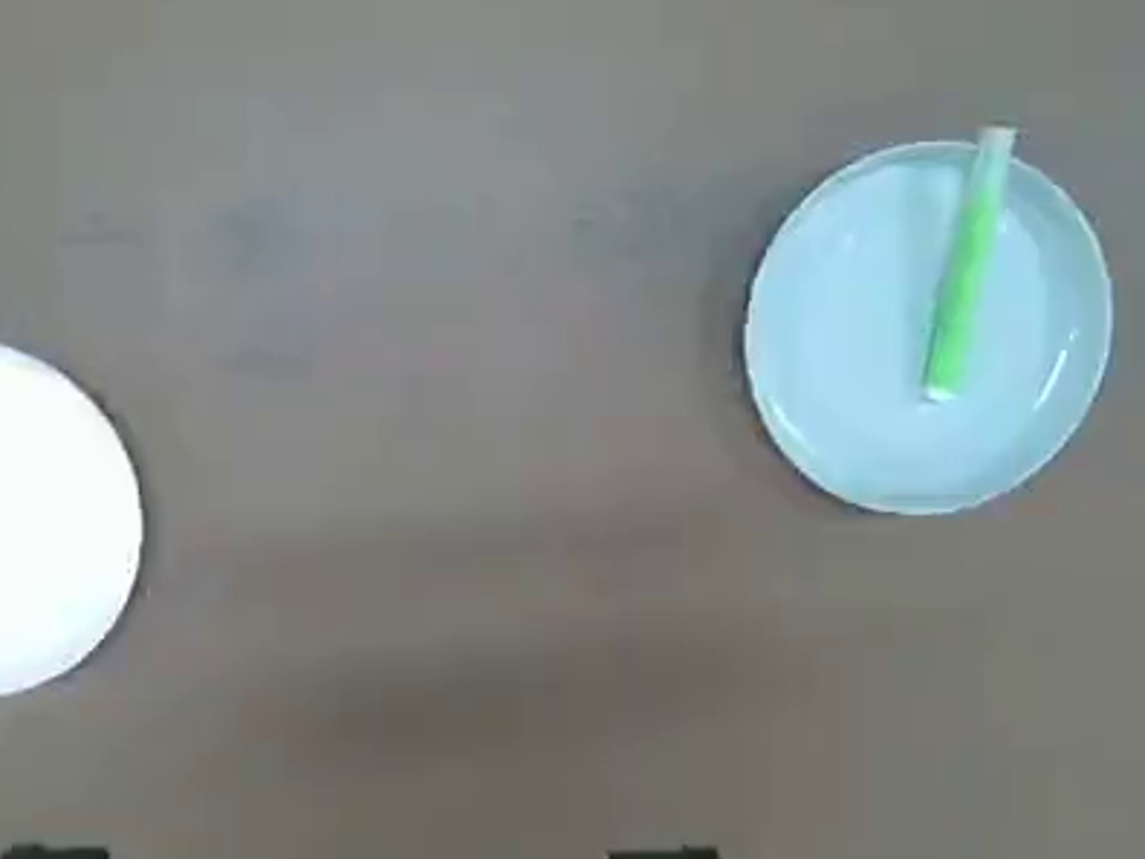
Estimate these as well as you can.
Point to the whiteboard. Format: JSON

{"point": null}

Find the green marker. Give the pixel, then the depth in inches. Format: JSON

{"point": [967, 270], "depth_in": 21.7}

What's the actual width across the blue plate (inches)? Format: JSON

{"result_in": 7.3}

